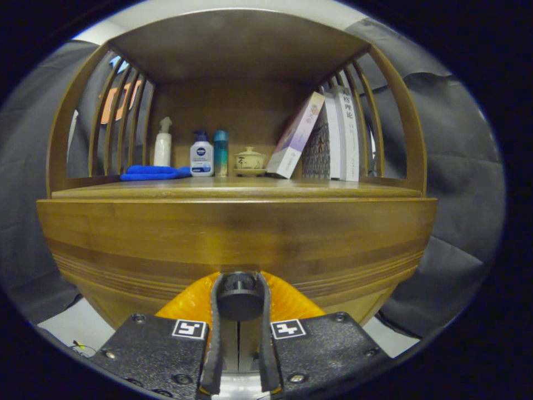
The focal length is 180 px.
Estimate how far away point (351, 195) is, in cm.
15.4
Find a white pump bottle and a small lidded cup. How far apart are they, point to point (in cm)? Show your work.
White pump bottle: at (163, 144), depth ~ 43.6 cm
Small lidded cup: at (250, 160), depth ~ 41.1 cm
Offset across the image ~ 24.7 cm
Depth offset = 43.6 - 41.1 = 2.5 cm
Straight-line distance = sqrt(offset across the image**2 + depth offset**2) = sqrt(24.7**2 + 2.5**2) = 24.8 cm
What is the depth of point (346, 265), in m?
0.16
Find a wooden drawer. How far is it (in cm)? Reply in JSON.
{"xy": [238, 239], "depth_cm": 15.1}
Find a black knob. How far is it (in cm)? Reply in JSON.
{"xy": [239, 300], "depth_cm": 11.0}
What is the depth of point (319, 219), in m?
0.15
